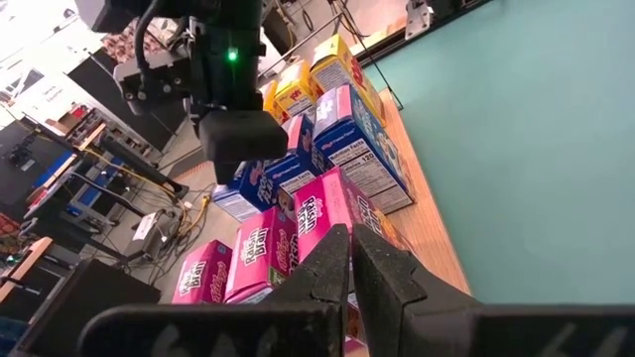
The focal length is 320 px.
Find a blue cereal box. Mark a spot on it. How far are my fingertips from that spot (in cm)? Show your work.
Where the fingertips would meet: at (350, 238), depth ≈ 11.0 cm
Blue cereal box: at (351, 140), depth ≈ 27.7 cm
Forward = object depth - fingertip depth = 27.7 - 11.0 = 16.7 cm
Right of the fingertips ≈ 1.7 cm
Down from the fingertips ≈ -5.5 cm
Total distance = √(forward² + right² + down²) = √(16.7² + 1.7² + (-5.5)²) = 17.7 cm
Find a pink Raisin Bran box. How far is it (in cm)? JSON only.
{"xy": [201, 284], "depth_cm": 24.7}
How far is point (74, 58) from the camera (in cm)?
433.9
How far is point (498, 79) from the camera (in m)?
0.426
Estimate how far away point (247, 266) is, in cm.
22.1
